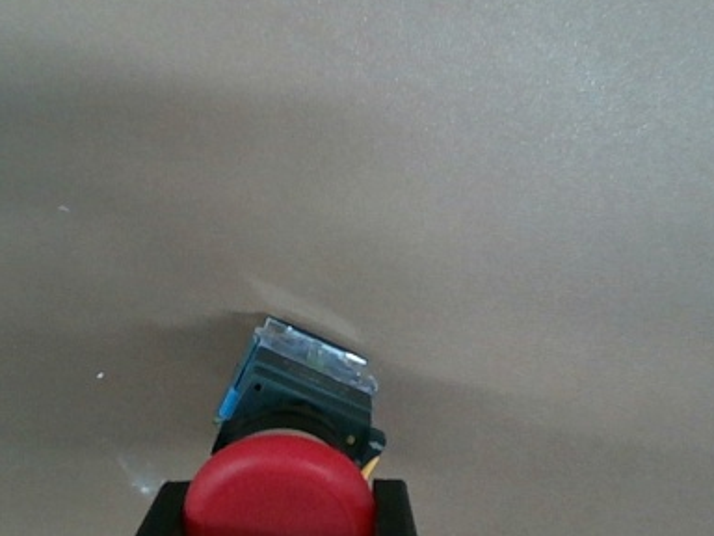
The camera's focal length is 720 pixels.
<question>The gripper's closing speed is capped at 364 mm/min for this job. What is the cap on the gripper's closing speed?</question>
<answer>The gripper's closing speed is capped at 364 mm/min.</answer>
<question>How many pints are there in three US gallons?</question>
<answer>There are 24 US pints in three US gallons.</answer>
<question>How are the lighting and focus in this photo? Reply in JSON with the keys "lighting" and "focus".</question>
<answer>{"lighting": "dim and uneven, with soft shadows and a brighter upper right", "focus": "slightly soft"}</answer>
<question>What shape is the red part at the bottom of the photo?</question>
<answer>It is rounded, like a smooth dome or disc.</answer>
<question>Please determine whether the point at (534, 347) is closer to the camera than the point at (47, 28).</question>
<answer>No</answer>
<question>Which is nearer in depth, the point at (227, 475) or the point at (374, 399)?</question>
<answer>The point at (227, 475)</answer>
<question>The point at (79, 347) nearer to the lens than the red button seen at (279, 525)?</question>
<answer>No</answer>
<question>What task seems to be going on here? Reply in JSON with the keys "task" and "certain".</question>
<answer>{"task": "gripping or handling a push-button switch above a plain surface", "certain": false}</answer>
